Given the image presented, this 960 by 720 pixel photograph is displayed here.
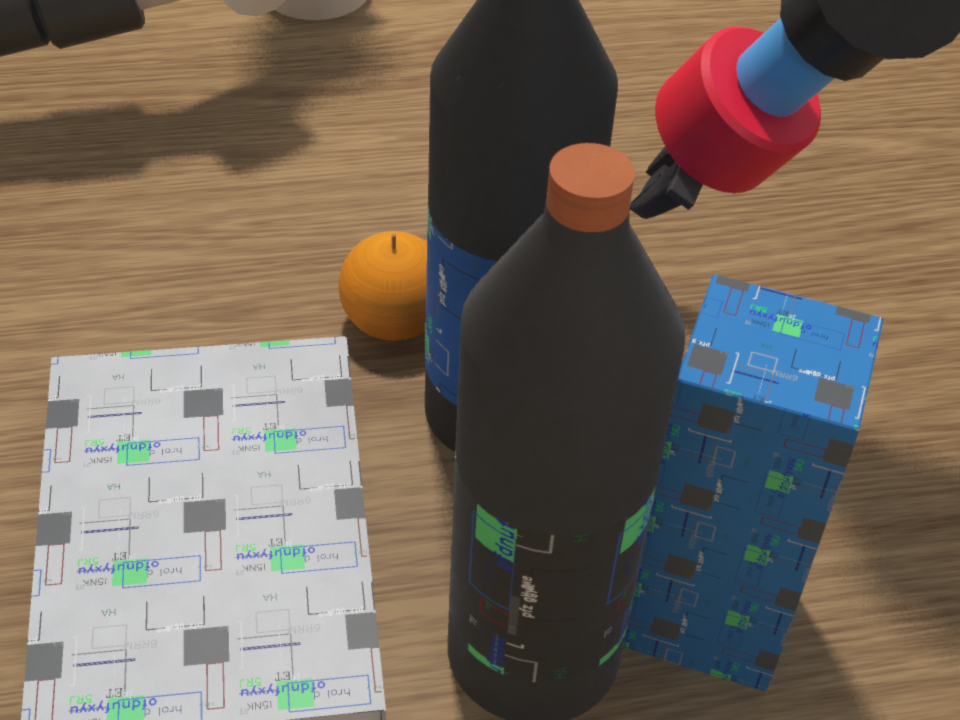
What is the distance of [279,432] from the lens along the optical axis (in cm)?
79.9

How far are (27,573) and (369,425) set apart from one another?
0.203m

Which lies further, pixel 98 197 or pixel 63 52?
pixel 63 52

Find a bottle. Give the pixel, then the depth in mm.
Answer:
(558,447), 555 mm

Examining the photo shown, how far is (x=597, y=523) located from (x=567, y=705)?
14.5 centimetres

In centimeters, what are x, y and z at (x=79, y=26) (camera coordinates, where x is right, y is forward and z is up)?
(-25.4, 92.3, 21.2)

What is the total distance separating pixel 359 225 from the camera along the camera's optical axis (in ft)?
3.122

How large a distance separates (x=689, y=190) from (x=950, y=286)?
248 mm

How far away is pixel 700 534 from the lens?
0.656 m

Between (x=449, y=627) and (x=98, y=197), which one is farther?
(x=98, y=197)

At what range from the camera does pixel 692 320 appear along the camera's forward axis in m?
0.903

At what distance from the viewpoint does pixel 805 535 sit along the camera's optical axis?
632mm

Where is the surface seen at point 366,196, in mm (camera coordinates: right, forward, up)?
(-76, 972, 109)

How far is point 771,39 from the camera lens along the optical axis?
72.9cm

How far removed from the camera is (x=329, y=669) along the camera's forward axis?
69.9 cm

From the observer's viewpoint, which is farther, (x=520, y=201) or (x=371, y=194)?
(x=371, y=194)

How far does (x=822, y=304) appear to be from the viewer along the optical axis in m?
0.626

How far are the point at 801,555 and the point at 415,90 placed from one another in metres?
0.533
